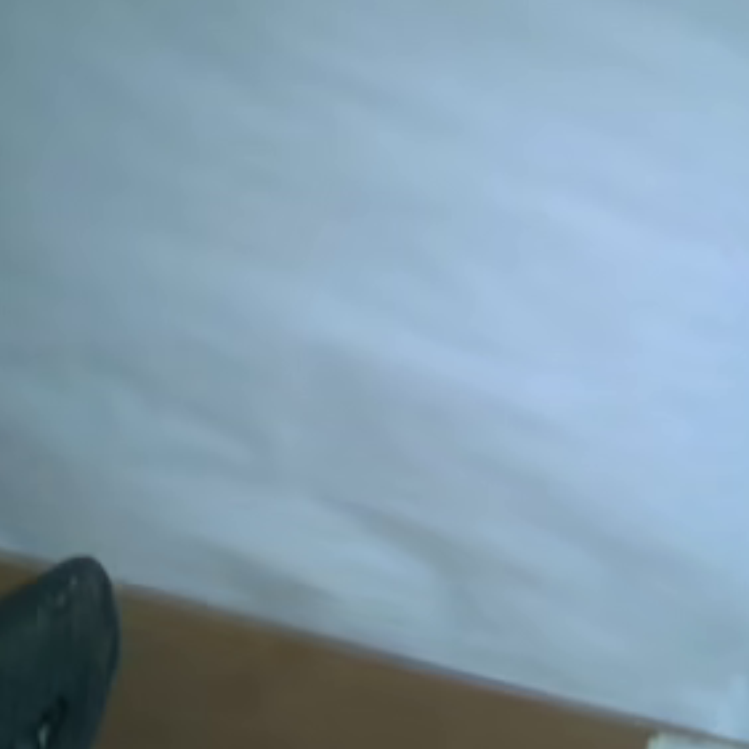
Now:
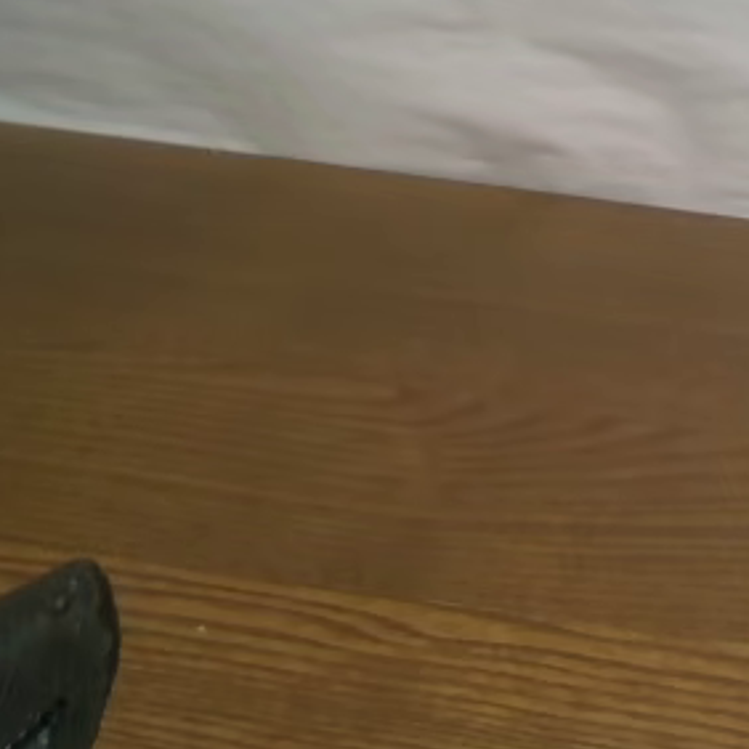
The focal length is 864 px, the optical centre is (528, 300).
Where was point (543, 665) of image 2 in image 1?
out of view
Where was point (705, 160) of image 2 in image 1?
[459, 622]
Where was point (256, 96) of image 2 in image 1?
[30, 500]
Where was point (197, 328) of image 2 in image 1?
out of view
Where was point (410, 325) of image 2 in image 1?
out of view
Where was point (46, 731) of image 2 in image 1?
on the gripper
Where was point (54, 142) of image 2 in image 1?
out of view
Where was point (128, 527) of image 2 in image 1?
out of view
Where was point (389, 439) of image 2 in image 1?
out of view
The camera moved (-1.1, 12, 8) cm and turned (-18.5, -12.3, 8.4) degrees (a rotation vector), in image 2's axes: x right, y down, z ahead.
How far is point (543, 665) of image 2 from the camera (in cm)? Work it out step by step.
Match in image 1: out of view, so can't triangulate
Depth ≈ 29.2 cm
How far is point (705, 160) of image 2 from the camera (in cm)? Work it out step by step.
Match in image 1: (459, 622)
Lens distortion: small
Corrected for the turn = (459, 622) rotated by (18.5, 12.3, -8.4) degrees = (670, 324)
Disparity in y = 324 - 160 = 164 px
Pixels from centre = 324 - 300 = 24 px
Depth = (focal length · move down - pixels from centre · move ahead) / disparity = (864 · 12 - 24 · 8) / 164 = (10368 - 192) / 164 = 10176 / 164 = 62.0 cm
